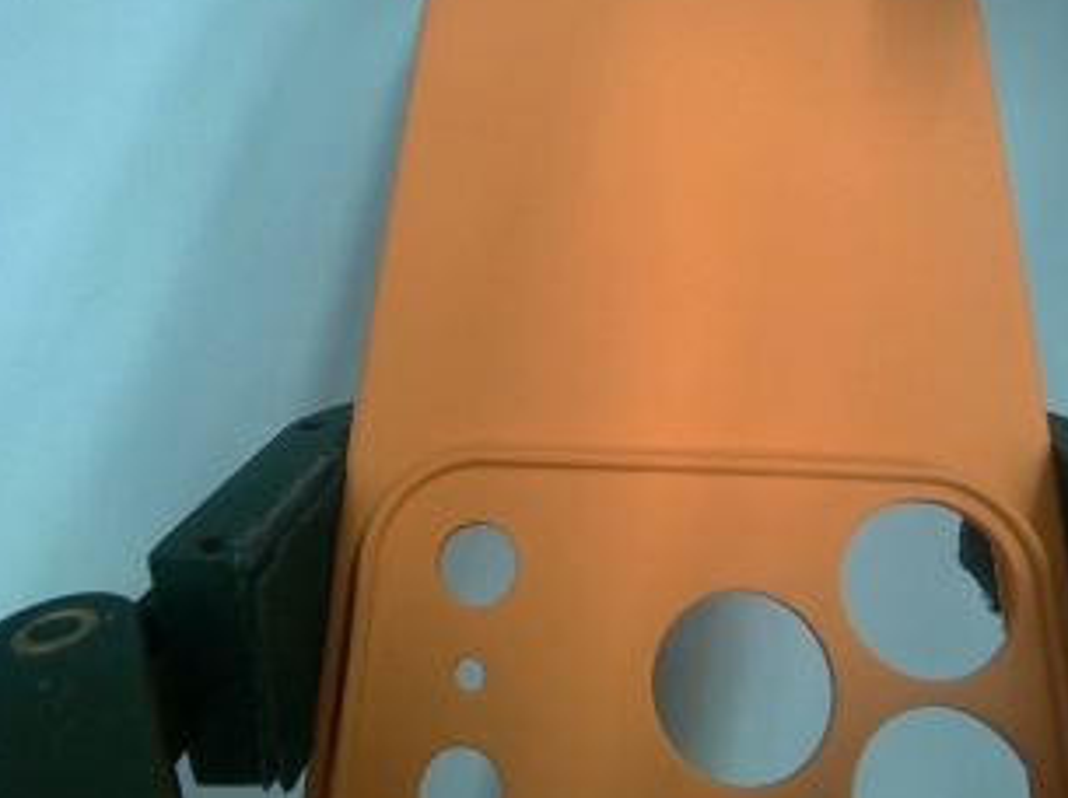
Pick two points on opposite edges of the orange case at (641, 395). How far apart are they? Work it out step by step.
Actual size ≈ 6.6 cm
Edge pixels: (362, 395), (1041, 395)
Size in pixels = 1041 - 362 = 679 px
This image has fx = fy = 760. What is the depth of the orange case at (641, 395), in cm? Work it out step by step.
Depth = focal length × actual size / size in pixels = 760 × 6.6 / 679 = 7.4 cm
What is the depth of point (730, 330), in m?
0.08
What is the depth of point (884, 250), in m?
0.08
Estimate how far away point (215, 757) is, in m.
0.06
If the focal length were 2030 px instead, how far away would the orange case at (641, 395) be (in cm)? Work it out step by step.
Depth = focal length × actual size / size in pixels = 2030 × 6.6 / 679 = 19.7 cm
